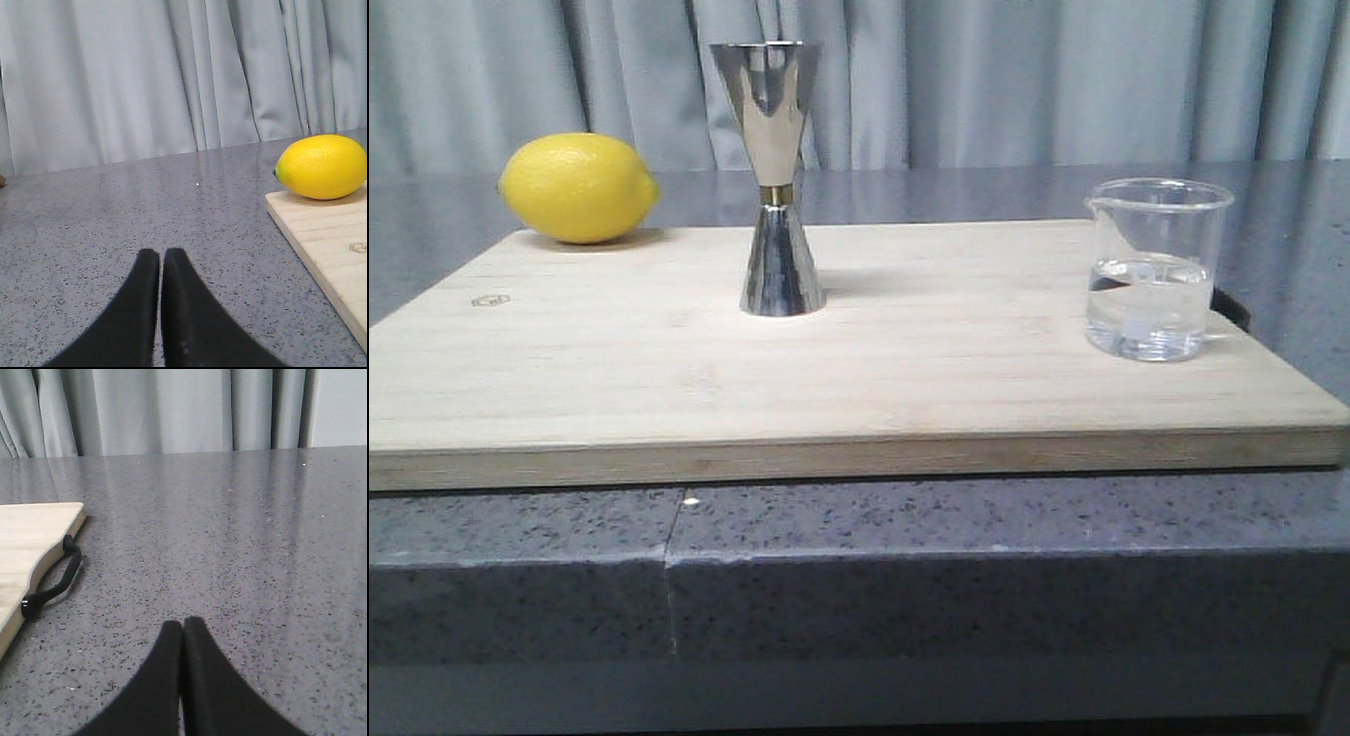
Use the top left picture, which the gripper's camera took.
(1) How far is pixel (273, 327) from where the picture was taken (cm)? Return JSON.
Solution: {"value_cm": 25.7}
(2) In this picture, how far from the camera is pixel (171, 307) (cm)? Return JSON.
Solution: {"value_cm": 9.0}
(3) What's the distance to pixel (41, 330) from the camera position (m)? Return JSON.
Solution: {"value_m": 0.281}
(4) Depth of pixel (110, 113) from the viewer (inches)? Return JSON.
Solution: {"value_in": 28.3}
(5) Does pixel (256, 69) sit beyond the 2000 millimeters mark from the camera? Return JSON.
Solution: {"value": false}
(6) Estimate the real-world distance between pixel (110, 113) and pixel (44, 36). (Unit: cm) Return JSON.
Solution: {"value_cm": 17.7}
